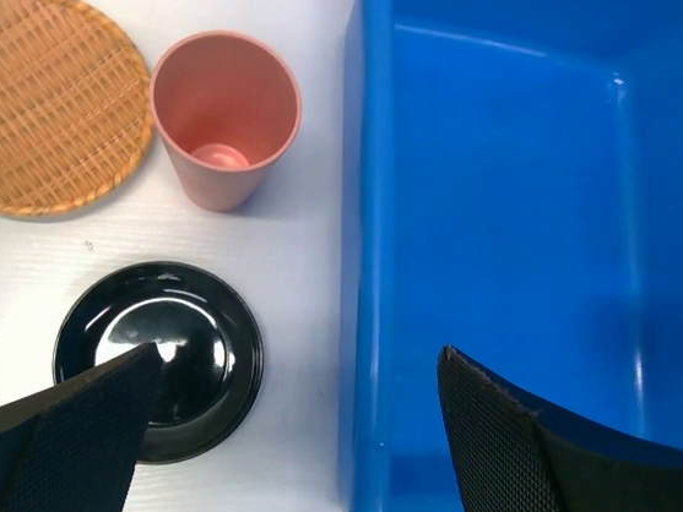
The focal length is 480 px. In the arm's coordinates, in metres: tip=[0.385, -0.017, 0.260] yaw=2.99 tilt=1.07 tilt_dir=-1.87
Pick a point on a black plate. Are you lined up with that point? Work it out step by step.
Black plate: at (177, 306)
Where the gripper would land if lowered vertically: (234, 368)
Offset right in the image: about -0.045 m
Offset up in the image: about 0.046 m
Image right, in the arm's axes = (cos(yaw), sin(yaw)) = (cos(2.99), sin(2.99)) = (-0.989, 0.151)
Image up, in the arm's axes = (-sin(yaw), cos(yaw)) = (-0.151, -0.989)
Move = offset right * image right + offset up * image up = -0.045 * (-0.989, 0.151) + 0.046 * (-0.151, -0.989) = (0.038, -0.052) m
Goal = tip + move = (0.385, -0.017) + (0.038, -0.052) = (0.423, -0.069) m
Distance to move = sqrt(0.038^2 + (-0.052)^2) = 0.064 m
Lined up (within 0.02 m)? 0.064 >= 0.02, so no
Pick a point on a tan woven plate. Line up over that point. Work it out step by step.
Tan woven plate: at (38, 119)
Where the gripper would land if lowered vertically: (234, 368)
Offset right in the image: about -0.152 m
Offset up in the image: about 0.182 m
Image right, in the arm's axes = (cos(yaw), sin(yaw)) = (cos(2.99), sin(2.99)) = (-0.989, 0.151)
Image up, in the arm's axes = (-sin(yaw), cos(yaw)) = (-0.151, -0.989)
Move = offset right * image right + offset up * image up = -0.152 * (-0.989, 0.151) + 0.182 * (-0.151, -0.989) = (0.123, -0.203) m
Goal = tip + move = (0.385, -0.017) + (0.123, -0.203) = (0.508, -0.220) m
Distance to move = sqrt(0.123^2 + (-0.203)^2) = 0.237 m
Already lined up (within 0.02 m)? 0.237 >= 0.02, so no
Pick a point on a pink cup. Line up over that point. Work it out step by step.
Pink cup: at (226, 97)
Where the gripper would land if lowered vertically: (234, 368)
Offset right in the image: about -0.017 m
Offset up in the image: about 0.186 m
Image right, in the arm's axes = (cos(yaw), sin(yaw)) = (cos(2.99), sin(2.99)) = (-0.989, 0.151)
Image up, in the arm's axes = (-sin(yaw), cos(yaw)) = (-0.151, -0.989)
Move = offset right * image right + offset up * image up = -0.017 * (-0.989, 0.151) + 0.186 * (-0.151, -0.989) = (-0.011, -0.187) m
Goal = tip + move = (0.385, -0.017) + (-0.011, -0.187) = (0.374, -0.204) m
Distance to move = sqrt((-0.011)^2 + (-0.187)^2) = 0.187 m
Already lined up (within 0.02 m)? 0.187 >= 0.02, so no
